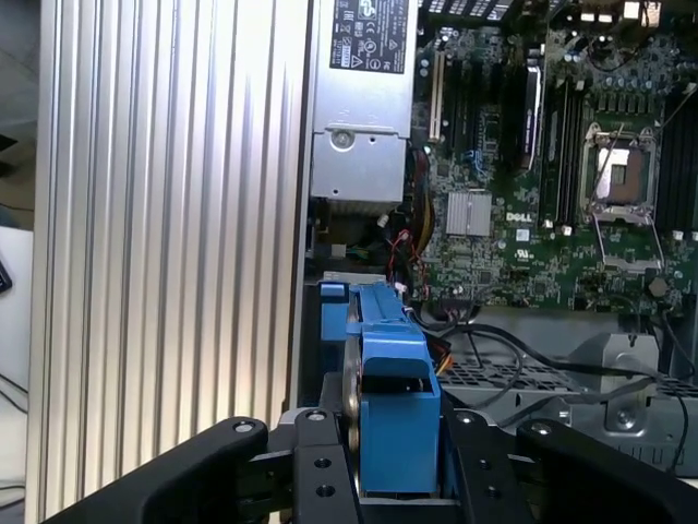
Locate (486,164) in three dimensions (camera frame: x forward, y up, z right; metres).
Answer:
(0.439, 0.105, 0.140)

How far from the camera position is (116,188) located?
450mm

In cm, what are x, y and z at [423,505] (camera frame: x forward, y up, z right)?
(9.1, -5.1, 1.6)

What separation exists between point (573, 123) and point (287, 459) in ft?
1.485

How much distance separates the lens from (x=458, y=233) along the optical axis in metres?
0.437

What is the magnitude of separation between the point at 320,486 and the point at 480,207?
390 millimetres

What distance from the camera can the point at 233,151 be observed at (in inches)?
17.85

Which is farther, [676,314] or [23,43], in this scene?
[23,43]

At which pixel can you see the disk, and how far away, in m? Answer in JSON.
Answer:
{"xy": [395, 393], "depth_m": 0.116}

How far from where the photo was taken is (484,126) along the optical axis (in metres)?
0.438

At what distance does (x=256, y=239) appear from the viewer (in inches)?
18.05

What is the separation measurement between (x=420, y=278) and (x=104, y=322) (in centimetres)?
33.9

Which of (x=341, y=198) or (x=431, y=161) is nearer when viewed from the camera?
(x=341, y=198)

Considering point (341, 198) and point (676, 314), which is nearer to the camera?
point (341, 198)

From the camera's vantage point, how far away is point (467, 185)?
43.9cm

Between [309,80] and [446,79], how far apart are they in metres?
0.204

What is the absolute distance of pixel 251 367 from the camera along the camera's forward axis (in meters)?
0.464

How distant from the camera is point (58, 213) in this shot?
0.450m
